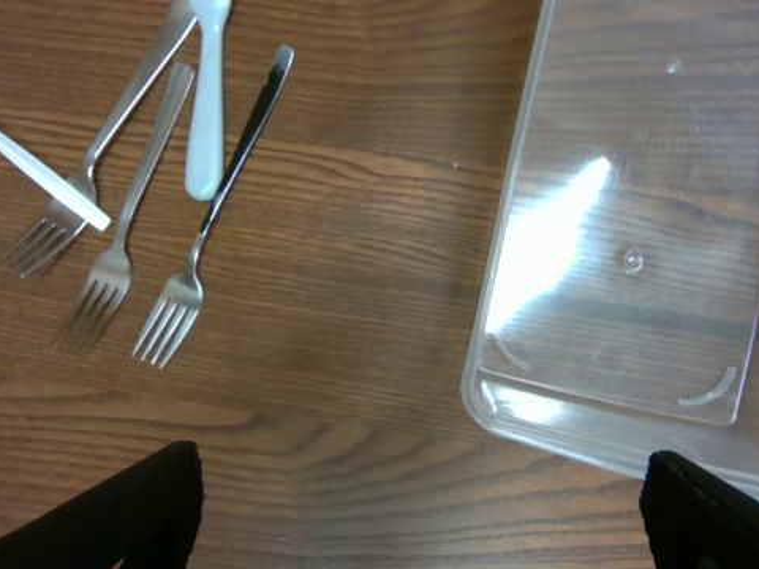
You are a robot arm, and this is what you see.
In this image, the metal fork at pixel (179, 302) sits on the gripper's left.
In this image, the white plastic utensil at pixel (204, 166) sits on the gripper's left.
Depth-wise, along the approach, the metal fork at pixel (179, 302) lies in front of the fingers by twenty centimetres.
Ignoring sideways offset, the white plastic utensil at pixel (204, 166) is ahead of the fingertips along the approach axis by twenty-three centimetres.
